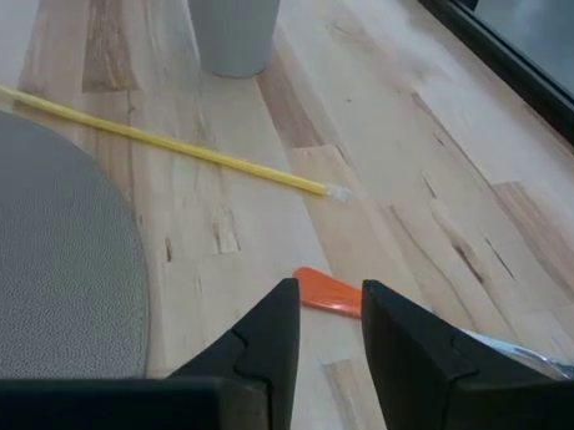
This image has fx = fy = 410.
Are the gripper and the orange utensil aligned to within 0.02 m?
No.
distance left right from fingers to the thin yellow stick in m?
0.187 m to the left.
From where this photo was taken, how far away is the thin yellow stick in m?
About 0.275 m.
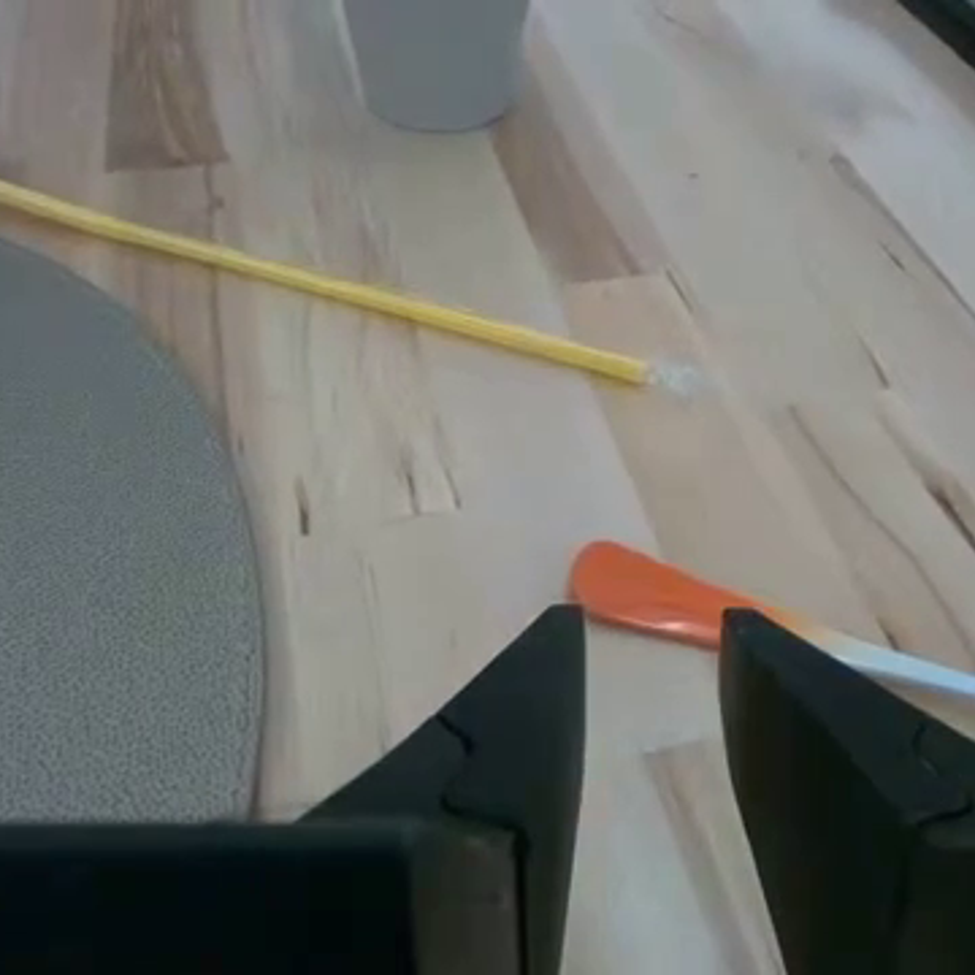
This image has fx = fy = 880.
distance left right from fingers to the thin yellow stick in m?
0.183 m to the left.
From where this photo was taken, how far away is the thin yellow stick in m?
About 0.271 m.
